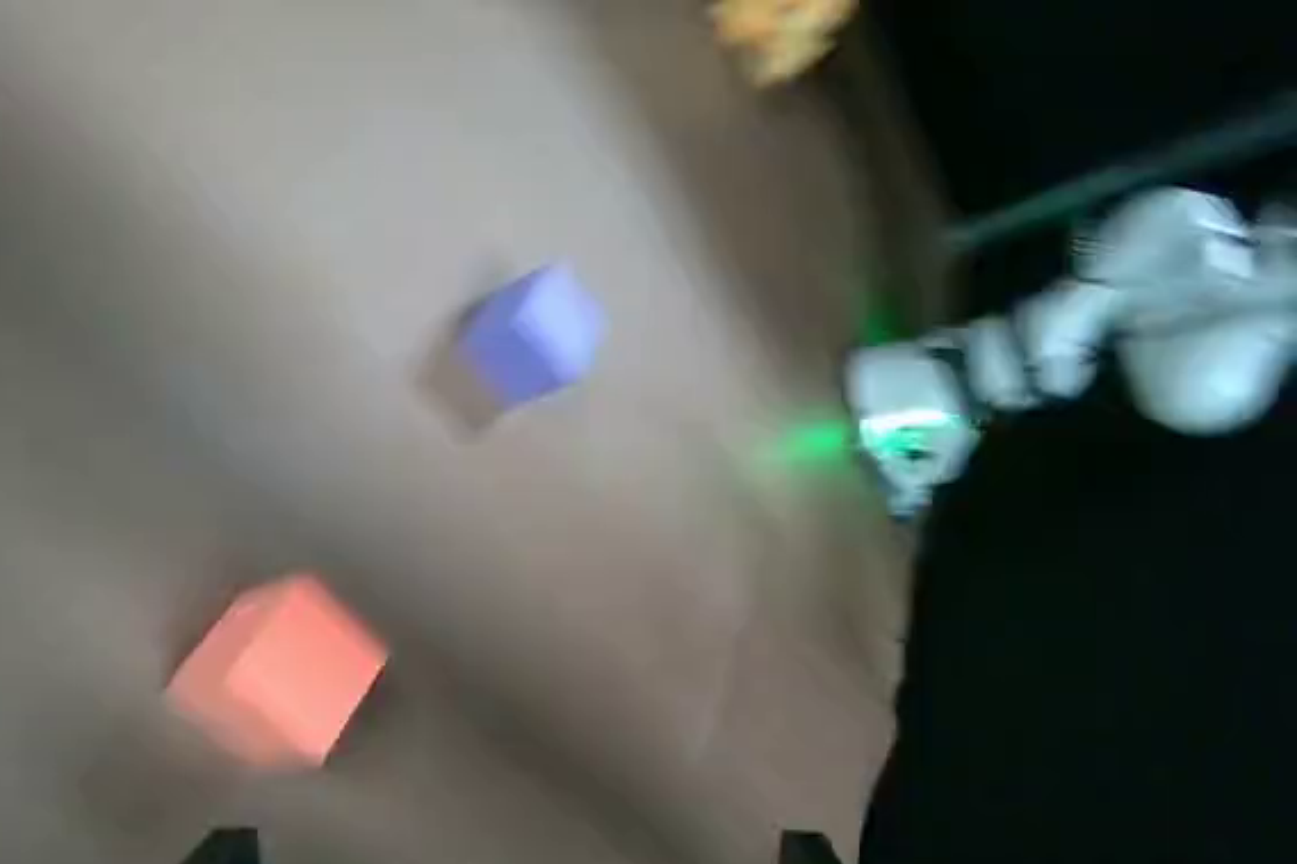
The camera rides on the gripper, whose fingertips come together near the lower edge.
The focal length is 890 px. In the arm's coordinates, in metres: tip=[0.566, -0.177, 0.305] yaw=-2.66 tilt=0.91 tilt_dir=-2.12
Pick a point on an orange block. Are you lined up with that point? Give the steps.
Orange block: at (276, 682)
Where the gripper would land if lowered straight down: (4, 832)
Offset right in the image ≈ 0.081 m
Offset up in the image ≈ 0.064 m
Image right, in the arm's axes = (cos(yaw), sin(yaw)) = (cos(-2.66), sin(-2.66)) = (-0.886, -0.463)
Image up, in the arm's axes = (-sin(yaw), cos(yaw)) = (0.463, -0.886)
Move = offset right × image right + offset up × image up = 0.081 × (-0.886, -0.463) + 0.064 × (0.463, -0.886) = (-0.042, -0.094) m
Target = tip + move = (0.566, -0.177) + (-0.042, -0.094) = (0.524, -0.271) m
Length of the move = √((-0.042)² + (-0.094)²) = 0.103 m
Lined up (within 0.02 m)? 0.103 ≥ 0.02, so no
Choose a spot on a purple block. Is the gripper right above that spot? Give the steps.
Purple block: at (529, 340)
Where the gripper would land if lowered straight down: (4, 832)
Offset right in the image ≈ 0.177 m
Offset up in the image ≈ 0.252 m
Image right, in the arm's axes = (cos(yaw), sin(yaw)) = (cos(-2.66), sin(-2.66)) = (-0.886, -0.463)
Image up, in the arm's axes = (-sin(yaw), cos(yaw)) = (0.463, -0.886)
Move = offset right × image right + offset up × image up = 0.177 × (-0.886, -0.463) + 0.252 × (0.463, -0.886) = (-0.040, -0.305) m
Target = tip + move = (0.566, -0.177) + (-0.040, -0.305) = (0.526, -0.482) m
Length of the move = √((-0.040)² + (-0.305)²) = 0.308 m
Lined up (within 0.02 m)? 0.308 ≥ 0.02, so no
